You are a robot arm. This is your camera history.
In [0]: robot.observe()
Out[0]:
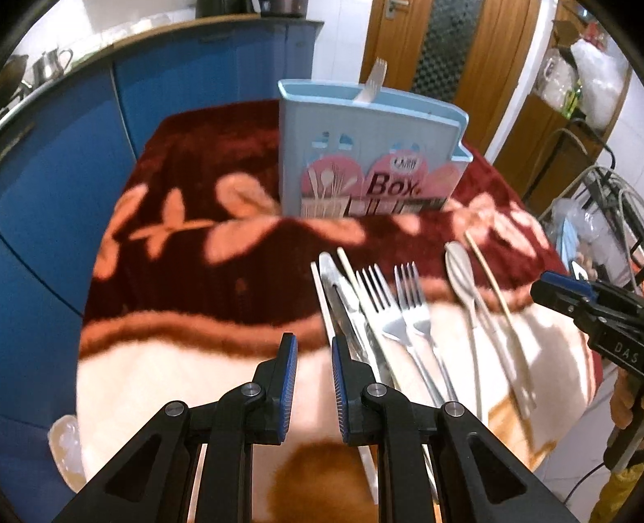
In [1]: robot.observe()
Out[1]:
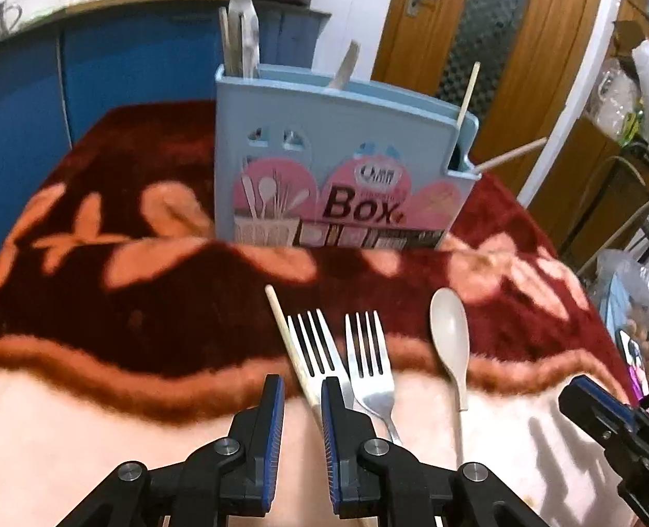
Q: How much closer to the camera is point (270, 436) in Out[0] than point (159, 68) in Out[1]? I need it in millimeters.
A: 523 millimeters
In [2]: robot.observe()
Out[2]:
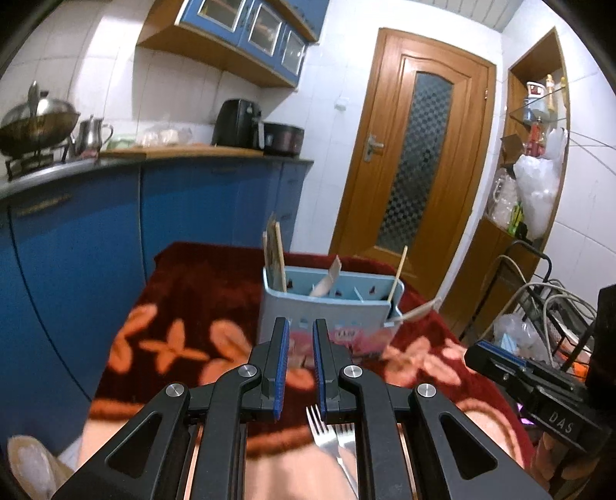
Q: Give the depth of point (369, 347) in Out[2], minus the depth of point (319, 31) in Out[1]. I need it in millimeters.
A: -929 millimeters
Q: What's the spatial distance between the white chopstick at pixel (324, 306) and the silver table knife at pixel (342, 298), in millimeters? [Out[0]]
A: approximately 15 millimeters
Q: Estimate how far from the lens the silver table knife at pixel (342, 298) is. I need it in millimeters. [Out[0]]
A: approximately 177 millimeters
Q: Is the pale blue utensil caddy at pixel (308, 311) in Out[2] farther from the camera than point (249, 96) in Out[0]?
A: no
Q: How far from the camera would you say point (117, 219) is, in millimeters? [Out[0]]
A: approximately 212 millimeters
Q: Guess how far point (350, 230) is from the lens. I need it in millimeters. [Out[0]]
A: approximately 221 millimeters
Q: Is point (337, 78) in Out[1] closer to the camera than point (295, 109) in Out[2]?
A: yes
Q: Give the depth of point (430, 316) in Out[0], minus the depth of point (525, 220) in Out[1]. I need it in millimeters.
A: -161 millimeters
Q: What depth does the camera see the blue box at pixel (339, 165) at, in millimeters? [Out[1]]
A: approximately 184 millimeters
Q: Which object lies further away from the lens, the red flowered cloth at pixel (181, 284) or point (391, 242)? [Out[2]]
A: point (391, 242)
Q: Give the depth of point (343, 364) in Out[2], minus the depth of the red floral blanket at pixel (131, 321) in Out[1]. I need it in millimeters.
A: -66 millimeters
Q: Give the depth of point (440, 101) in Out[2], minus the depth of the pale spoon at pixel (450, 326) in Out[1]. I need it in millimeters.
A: 877 millimeters
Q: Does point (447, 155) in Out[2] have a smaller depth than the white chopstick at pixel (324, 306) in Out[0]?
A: no
